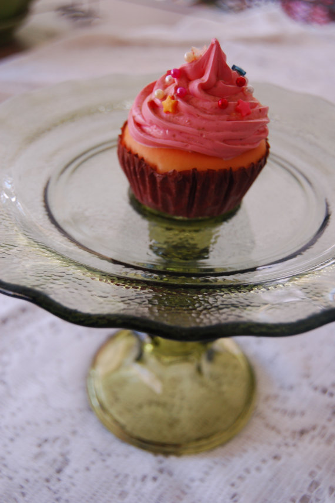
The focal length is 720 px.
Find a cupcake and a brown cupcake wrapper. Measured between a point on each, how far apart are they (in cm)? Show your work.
Cupcake: pixel (195, 137), depth ≈ 31.4 cm
Brown cupcake wrapper: pixel (188, 186), depth ≈ 32.5 cm
Offset in the image plane ≈ 2.1 cm
Depth offset = 32.5 - 31.4 = 1.1 cm
Straight-line distance = √(offset in the image plane² + depth offset²) = √(2.1² + 1.1²) = 2.4 cm
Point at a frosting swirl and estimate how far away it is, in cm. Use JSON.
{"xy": [200, 110], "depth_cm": 31.6}
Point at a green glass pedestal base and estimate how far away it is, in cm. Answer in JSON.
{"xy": [171, 392], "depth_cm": 37.5}
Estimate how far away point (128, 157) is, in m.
0.334
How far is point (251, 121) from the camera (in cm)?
31.8
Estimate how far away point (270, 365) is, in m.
0.384
